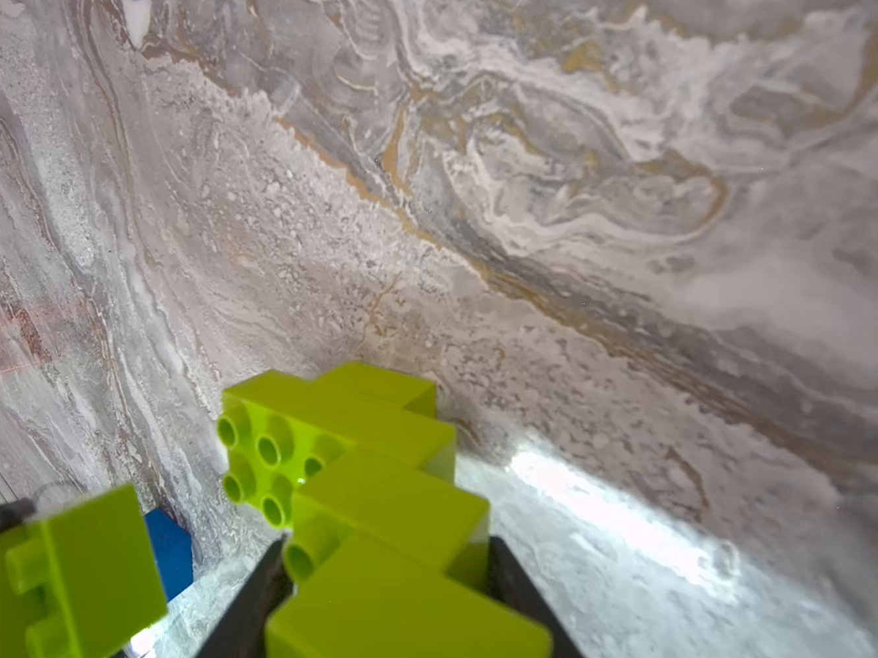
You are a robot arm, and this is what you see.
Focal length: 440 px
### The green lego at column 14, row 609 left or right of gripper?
left

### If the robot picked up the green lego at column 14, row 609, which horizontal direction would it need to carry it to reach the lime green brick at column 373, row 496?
right

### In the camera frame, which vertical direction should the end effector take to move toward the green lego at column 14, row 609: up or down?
down

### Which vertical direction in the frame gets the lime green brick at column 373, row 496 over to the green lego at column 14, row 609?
down

